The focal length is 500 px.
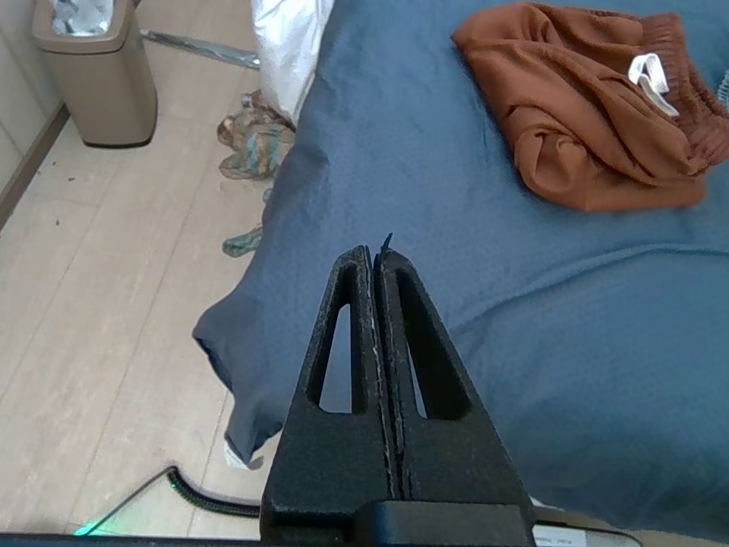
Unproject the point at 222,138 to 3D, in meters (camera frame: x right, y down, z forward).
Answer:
(-0.333, -0.316, 1.137)

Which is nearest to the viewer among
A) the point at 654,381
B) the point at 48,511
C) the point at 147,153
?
the point at 654,381

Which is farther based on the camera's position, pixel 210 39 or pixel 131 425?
pixel 210 39

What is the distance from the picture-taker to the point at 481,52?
0.465 metres

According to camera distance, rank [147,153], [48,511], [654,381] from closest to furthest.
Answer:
[654,381]
[48,511]
[147,153]

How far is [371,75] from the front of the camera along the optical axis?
0.457 meters

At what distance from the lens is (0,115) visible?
2.376 feet

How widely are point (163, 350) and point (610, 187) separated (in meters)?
0.771

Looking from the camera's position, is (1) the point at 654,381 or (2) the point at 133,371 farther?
(2) the point at 133,371

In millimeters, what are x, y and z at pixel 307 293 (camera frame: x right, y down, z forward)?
(-45, 16, 386)

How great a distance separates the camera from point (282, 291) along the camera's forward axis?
39.4cm

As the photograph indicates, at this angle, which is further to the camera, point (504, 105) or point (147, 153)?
point (147, 153)

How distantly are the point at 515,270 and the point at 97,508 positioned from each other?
765 mm

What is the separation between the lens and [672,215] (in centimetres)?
44.0

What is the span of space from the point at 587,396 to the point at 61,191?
1042 mm

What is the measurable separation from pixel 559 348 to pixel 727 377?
4.96 inches

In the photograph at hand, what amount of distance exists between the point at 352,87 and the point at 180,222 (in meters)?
0.676

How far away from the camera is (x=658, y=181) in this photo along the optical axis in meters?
0.434

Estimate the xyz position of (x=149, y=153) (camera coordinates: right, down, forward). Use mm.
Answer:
(-469, -263, 1047)

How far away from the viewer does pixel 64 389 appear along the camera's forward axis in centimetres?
81.9

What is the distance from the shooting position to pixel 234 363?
456mm

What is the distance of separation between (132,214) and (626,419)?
929mm

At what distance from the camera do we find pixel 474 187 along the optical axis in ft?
1.377
